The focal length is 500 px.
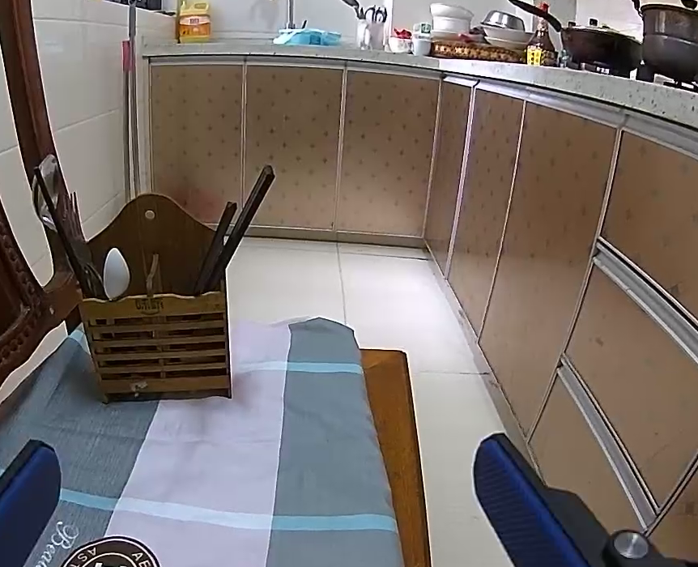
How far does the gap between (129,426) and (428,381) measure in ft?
3.110

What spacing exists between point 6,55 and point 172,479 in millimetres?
480

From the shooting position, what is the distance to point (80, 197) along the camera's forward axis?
1.259 m

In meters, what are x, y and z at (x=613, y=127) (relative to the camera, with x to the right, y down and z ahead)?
(0.462, -0.265, 0.742)

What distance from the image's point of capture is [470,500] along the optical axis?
3.052 feet

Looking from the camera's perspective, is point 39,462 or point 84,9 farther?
point 84,9

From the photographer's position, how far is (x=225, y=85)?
5.847ft

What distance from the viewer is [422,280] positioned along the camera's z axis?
1.844 meters

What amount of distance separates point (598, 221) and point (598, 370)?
0.836 feet

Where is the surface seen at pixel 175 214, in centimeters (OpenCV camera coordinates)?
(-16.8, -6.9, 46.3)

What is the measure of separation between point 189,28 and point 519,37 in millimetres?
1488

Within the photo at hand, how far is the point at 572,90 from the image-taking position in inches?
33.04

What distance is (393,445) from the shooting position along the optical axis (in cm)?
46.1

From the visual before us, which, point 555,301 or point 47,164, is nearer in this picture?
point 47,164

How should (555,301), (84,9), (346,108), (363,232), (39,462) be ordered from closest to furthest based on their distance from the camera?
1. (39,462)
2. (555,301)
3. (84,9)
4. (346,108)
5. (363,232)

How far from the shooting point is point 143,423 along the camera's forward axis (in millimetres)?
450

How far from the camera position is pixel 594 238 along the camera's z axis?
817 millimetres

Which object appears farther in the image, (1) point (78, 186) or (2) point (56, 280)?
(1) point (78, 186)

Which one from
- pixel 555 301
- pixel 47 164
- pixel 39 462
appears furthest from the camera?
pixel 555 301

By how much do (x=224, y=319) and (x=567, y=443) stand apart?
0.706 metres

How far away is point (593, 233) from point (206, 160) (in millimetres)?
1543

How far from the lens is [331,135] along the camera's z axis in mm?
1900

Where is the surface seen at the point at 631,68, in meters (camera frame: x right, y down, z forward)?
(0.821, -0.602, 1.157)
